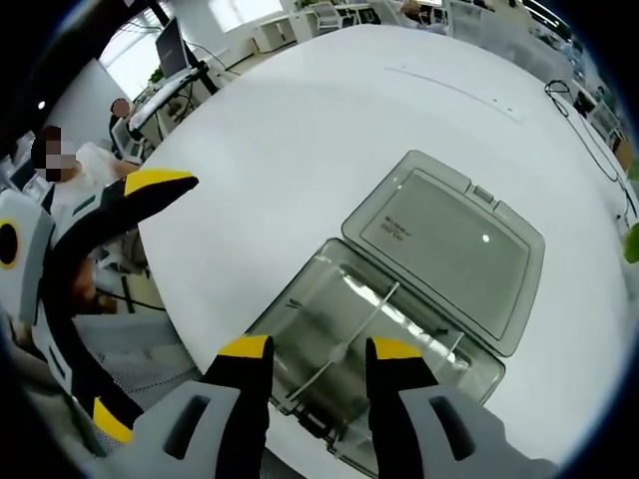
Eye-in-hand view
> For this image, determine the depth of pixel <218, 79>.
1849 mm.
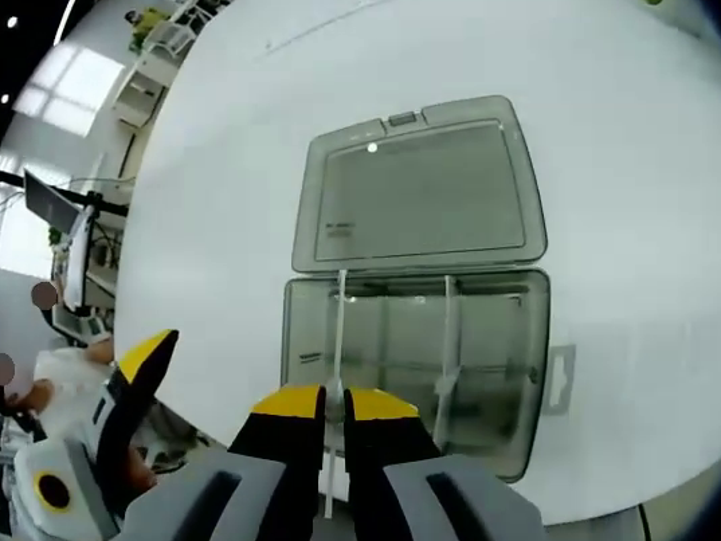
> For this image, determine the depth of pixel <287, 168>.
272 mm.
